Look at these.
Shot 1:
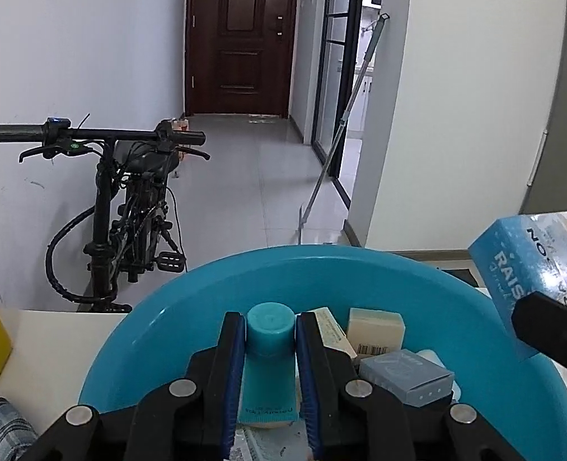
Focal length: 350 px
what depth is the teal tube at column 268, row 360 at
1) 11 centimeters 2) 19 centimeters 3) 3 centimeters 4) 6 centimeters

1

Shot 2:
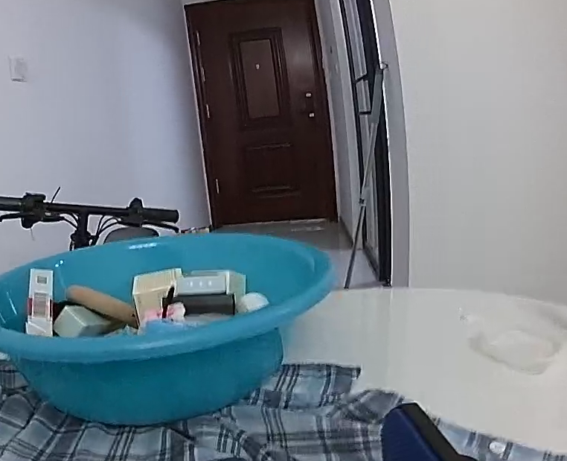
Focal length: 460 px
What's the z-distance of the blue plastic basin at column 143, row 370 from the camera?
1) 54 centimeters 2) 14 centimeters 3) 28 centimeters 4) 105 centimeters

3

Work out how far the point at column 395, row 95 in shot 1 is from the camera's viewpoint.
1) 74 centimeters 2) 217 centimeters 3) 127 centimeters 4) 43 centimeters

3

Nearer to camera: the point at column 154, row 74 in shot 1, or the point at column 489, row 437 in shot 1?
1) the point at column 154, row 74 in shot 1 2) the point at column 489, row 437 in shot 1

2

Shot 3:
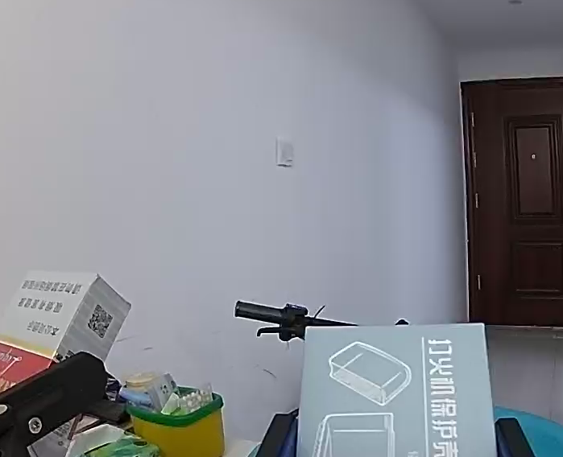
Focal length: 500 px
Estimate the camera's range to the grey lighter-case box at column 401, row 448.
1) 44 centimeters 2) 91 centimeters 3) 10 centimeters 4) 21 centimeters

3

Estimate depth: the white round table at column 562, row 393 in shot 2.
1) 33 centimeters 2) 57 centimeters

1

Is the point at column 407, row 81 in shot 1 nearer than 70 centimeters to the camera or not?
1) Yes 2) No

2

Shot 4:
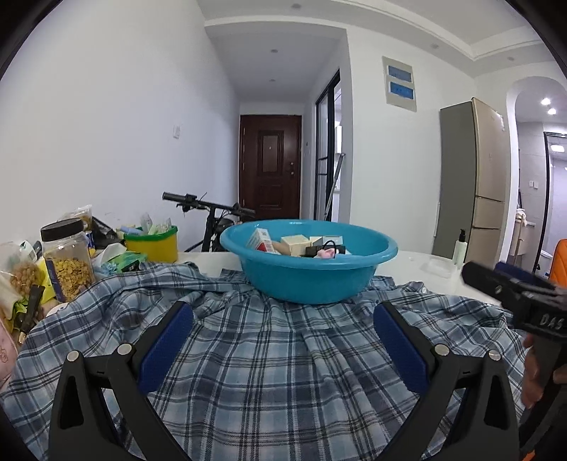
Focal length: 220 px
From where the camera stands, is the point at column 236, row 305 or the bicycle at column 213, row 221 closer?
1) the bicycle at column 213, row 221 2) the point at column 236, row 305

2

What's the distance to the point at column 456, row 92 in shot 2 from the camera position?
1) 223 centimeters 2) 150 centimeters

2

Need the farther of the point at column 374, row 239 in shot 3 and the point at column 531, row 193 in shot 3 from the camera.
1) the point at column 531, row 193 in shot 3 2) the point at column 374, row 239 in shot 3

1

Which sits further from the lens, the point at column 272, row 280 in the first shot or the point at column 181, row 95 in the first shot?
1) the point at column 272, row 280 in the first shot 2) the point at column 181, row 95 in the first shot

2

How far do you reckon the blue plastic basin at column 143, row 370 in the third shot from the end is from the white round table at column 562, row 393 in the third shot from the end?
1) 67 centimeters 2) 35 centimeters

2

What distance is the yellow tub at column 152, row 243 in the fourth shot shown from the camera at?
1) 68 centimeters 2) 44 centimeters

2

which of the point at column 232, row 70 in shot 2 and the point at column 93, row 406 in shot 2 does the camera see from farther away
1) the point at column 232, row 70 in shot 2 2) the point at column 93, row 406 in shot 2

1

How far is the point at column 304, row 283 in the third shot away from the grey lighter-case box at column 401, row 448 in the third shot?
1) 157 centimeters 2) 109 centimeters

1

